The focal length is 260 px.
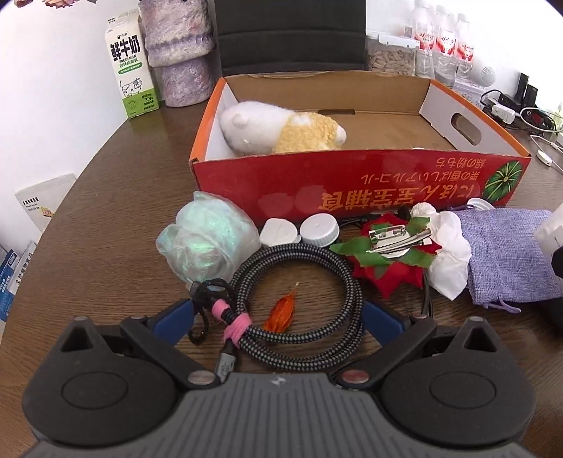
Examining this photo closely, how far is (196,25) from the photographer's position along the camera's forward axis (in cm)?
33.0

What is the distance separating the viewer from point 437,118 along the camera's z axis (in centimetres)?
32.1

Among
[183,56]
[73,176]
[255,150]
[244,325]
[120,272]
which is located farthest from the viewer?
[73,176]

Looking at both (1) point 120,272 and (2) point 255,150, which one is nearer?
(1) point 120,272

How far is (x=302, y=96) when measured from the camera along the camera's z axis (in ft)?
1.13

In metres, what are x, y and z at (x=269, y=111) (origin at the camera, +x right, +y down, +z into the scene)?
(-0.010, -0.117, 0.227)

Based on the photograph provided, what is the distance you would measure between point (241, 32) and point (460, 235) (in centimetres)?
43.9

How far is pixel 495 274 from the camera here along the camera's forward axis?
0.473 feet

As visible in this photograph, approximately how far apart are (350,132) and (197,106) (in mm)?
294

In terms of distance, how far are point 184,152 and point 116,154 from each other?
14.0 cm

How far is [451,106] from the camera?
286mm

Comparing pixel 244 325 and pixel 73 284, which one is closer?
pixel 244 325

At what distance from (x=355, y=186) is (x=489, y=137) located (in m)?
0.22

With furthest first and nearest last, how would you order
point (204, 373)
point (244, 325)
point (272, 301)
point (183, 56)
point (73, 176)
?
point (73, 176) > point (183, 56) > point (272, 301) > point (244, 325) > point (204, 373)

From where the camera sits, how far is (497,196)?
8.28 inches

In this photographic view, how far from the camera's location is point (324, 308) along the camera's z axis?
168mm

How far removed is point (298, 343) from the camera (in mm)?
143

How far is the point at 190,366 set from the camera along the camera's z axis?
6.3 cm

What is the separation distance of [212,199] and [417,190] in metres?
0.16

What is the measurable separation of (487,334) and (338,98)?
1.219ft

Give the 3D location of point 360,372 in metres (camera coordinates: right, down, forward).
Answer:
(0.022, 0.036, 0.061)

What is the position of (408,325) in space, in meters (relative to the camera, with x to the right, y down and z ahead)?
(0.053, 0.037, 0.094)
